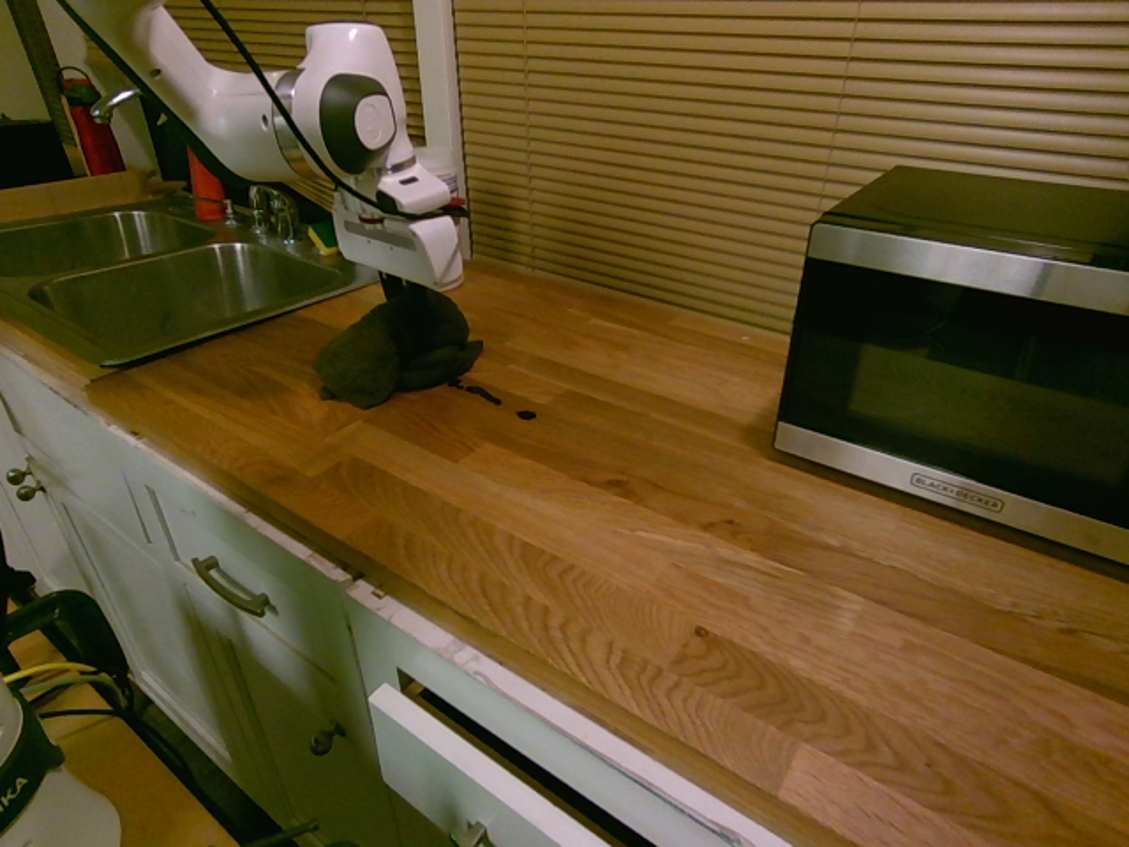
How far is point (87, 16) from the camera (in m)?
0.489
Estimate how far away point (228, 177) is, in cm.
65.4
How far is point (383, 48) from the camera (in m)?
0.671
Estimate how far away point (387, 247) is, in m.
0.771
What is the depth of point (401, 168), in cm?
71.8
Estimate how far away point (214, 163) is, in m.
0.638
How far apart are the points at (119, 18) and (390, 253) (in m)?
0.325
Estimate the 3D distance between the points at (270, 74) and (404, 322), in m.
0.302
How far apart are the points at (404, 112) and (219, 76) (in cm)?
17.1
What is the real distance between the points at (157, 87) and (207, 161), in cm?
8.1
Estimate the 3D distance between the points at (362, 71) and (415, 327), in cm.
28.1
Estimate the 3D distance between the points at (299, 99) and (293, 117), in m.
0.015
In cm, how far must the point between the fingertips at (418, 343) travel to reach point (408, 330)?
2.0
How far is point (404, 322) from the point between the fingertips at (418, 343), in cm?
3.2
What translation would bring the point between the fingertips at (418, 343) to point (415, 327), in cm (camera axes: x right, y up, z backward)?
0.3, 1.5, 3.4
